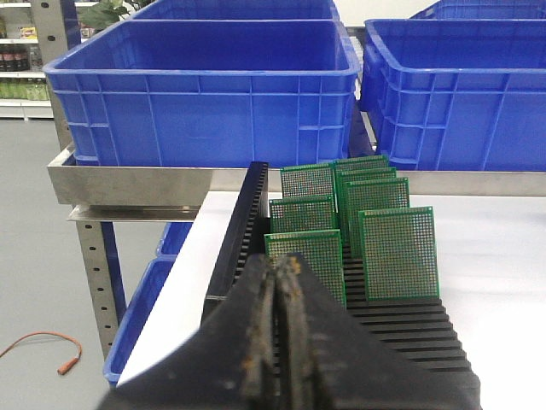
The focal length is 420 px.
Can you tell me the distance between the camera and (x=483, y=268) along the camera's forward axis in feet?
1.468

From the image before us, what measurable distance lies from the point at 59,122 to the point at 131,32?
0.223 m

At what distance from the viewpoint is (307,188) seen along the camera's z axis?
475 millimetres

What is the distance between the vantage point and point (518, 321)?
0.373 meters

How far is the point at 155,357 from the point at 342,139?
0.383 metres

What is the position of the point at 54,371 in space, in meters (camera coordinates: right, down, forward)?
(-0.651, 0.550, 1.250)

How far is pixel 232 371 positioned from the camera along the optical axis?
6.2 centimetres

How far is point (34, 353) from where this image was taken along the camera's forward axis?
51.80 inches

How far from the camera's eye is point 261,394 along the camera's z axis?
65 mm

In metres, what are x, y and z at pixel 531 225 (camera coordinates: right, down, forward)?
(0.325, 0.049, 0.531)

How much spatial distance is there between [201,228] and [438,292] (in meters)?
0.289

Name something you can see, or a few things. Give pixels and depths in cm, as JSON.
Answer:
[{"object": "green perforated circuit boards", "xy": [397, 252], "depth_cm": 35.3}]

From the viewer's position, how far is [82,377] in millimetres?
1229

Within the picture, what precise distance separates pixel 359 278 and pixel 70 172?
0.468 meters

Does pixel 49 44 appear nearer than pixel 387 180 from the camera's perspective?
No

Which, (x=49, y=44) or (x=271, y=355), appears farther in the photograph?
(x=49, y=44)

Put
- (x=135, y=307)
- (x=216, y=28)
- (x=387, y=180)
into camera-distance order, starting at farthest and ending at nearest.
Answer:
(x=135, y=307) > (x=216, y=28) > (x=387, y=180)

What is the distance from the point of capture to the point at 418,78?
0.537 meters
